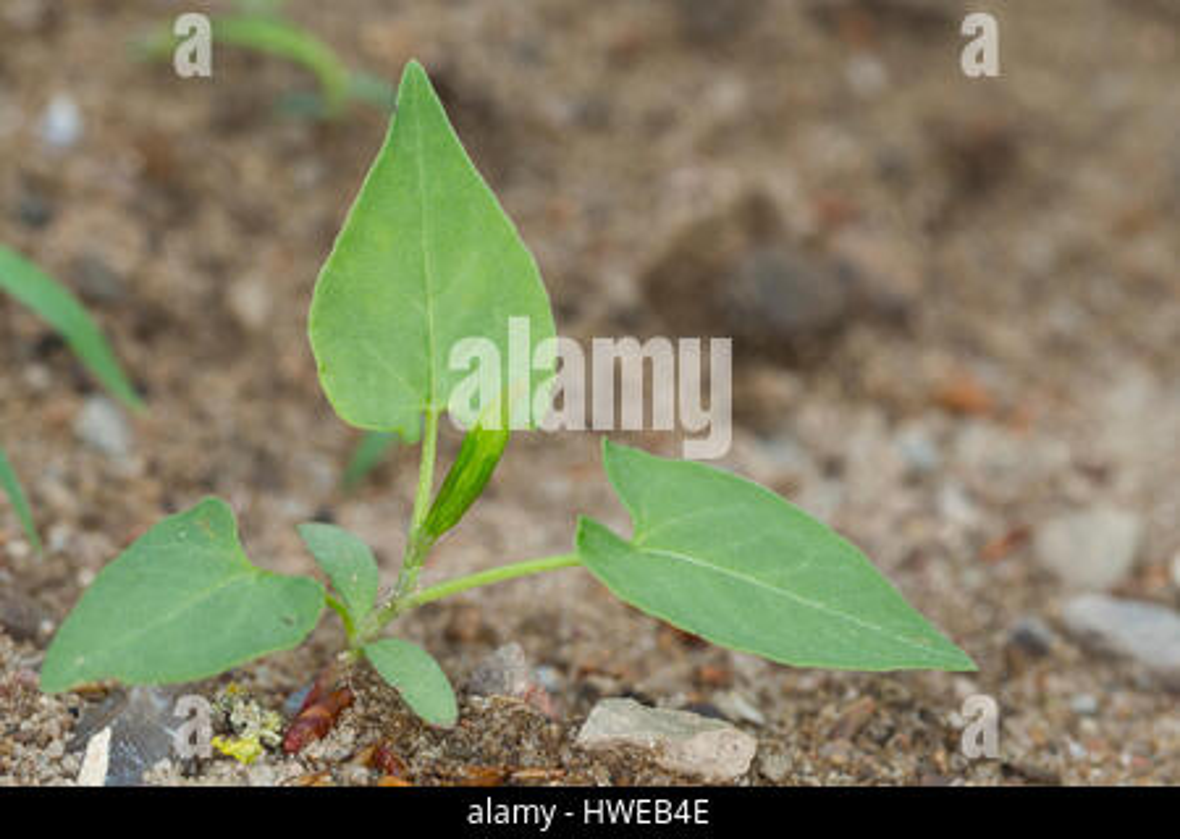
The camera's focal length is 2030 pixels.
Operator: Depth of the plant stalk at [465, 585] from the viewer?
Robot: about 15.6 centimeters
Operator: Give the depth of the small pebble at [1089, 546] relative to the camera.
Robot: about 20.5 centimeters
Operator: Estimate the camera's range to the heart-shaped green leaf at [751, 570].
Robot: about 15.2 centimeters
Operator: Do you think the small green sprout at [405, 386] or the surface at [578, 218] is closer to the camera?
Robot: the small green sprout at [405, 386]
